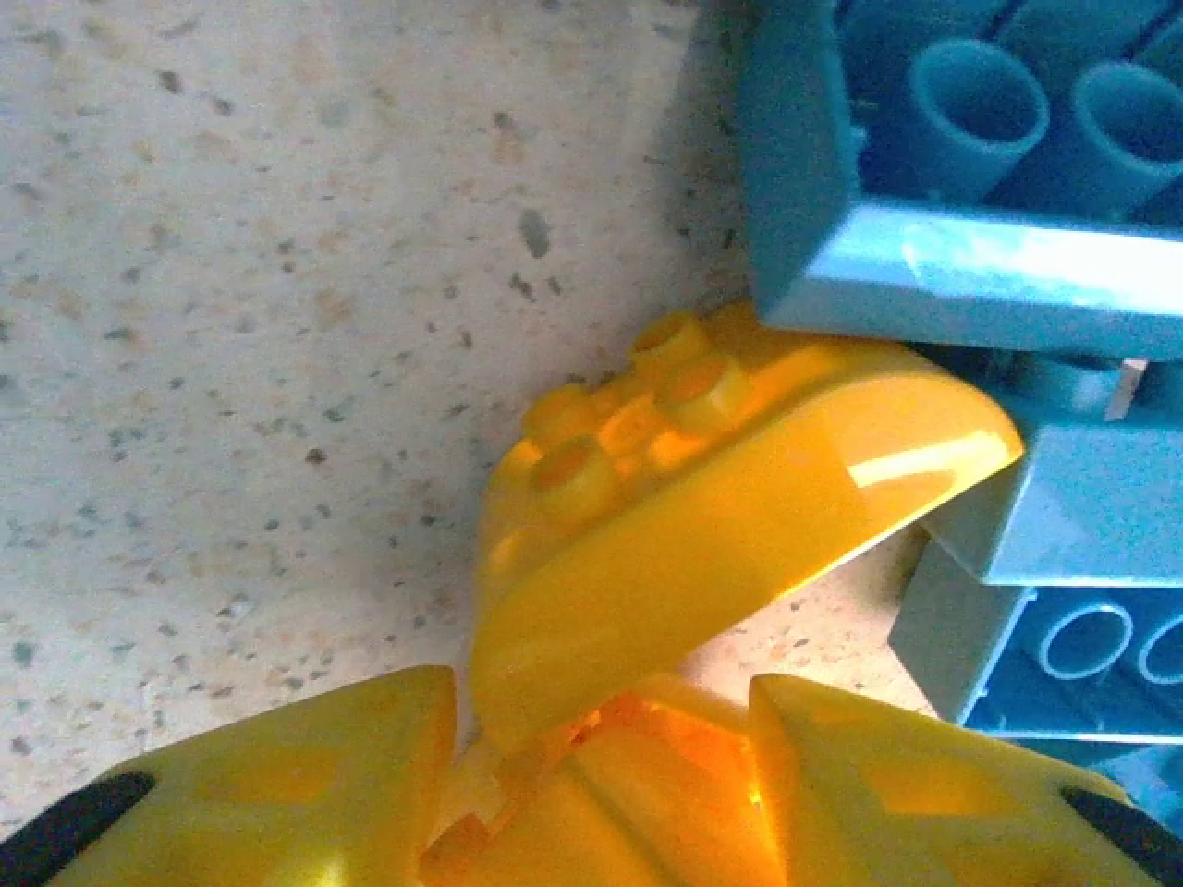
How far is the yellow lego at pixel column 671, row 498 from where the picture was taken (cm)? 6.7 cm.
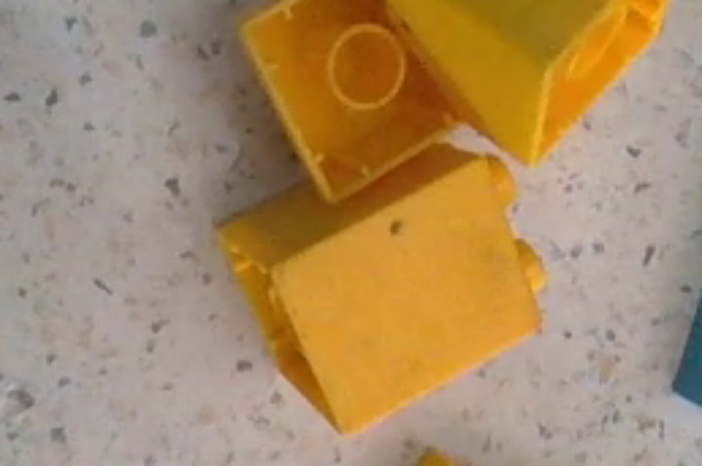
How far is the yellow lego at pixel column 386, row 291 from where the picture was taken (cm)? 16.2 cm.
